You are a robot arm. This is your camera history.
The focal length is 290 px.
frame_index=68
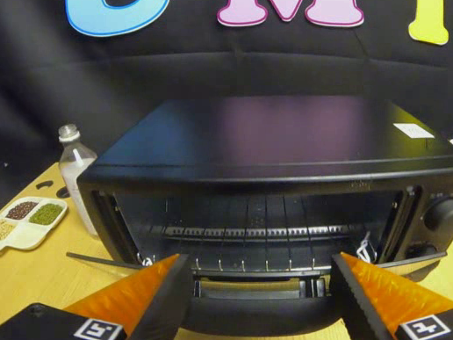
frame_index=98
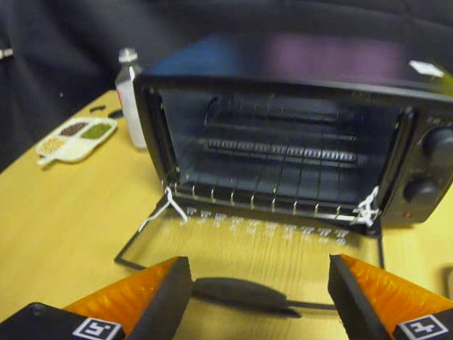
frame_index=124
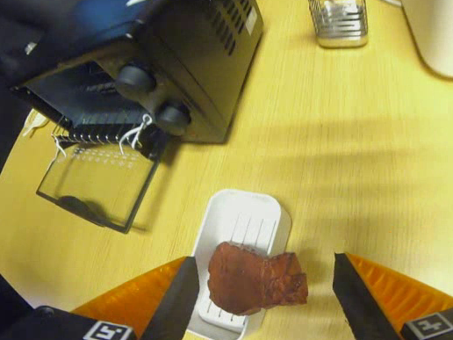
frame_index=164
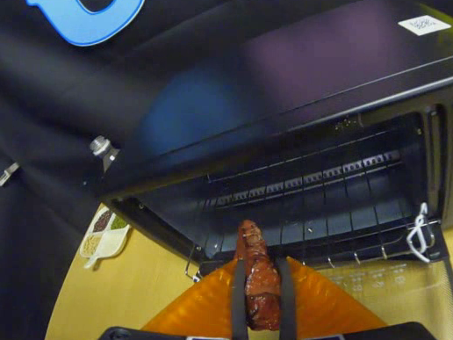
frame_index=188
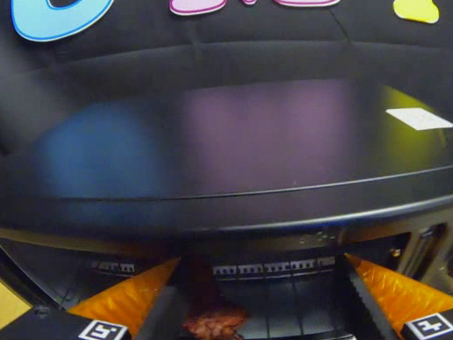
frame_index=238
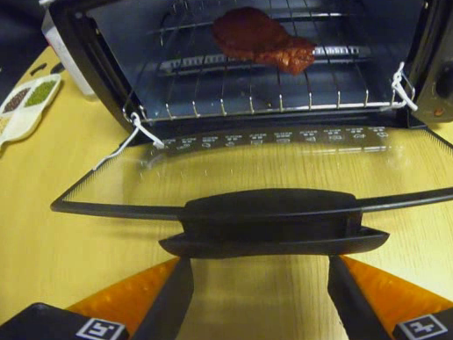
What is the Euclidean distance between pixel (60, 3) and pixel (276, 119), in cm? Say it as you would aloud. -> Twenty-one centimetres
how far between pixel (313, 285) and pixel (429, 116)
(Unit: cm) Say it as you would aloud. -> Nineteen centimetres
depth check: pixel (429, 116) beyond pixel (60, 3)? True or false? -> True
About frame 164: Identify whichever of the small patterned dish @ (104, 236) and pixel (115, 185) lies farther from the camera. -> The small patterned dish @ (104, 236)
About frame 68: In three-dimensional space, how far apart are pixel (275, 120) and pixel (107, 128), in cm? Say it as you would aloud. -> Sixty-one centimetres
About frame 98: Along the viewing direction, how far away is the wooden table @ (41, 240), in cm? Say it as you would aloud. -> Thirty-one centimetres
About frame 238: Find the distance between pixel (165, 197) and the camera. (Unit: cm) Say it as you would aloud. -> Twenty-four centimetres
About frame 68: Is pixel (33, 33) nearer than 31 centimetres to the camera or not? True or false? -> False
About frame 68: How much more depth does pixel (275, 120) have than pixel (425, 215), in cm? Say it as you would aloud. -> Nine centimetres
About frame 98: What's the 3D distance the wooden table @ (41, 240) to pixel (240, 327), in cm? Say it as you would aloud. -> Twenty-seven centimetres
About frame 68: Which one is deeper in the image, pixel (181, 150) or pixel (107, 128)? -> Pixel (107, 128)
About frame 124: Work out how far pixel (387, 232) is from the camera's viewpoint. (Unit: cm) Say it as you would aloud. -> Twenty-two centimetres
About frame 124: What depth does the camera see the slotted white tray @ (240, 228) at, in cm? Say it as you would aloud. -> Twenty-eight centimetres
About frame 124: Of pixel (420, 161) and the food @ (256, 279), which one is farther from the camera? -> Pixel (420, 161)
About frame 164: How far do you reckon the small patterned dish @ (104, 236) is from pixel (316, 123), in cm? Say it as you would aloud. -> Forty-eight centimetres
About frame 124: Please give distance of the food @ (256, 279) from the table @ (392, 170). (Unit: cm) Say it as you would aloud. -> Seventeen centimetres
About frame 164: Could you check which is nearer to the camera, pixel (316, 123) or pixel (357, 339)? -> Pixel (357, 339)
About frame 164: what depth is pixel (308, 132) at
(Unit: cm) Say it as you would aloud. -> Fourteen centimetres
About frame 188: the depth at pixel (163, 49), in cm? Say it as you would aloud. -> Fifty-four centimetres
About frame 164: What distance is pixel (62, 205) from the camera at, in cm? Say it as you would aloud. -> Eighty-eight centimetres
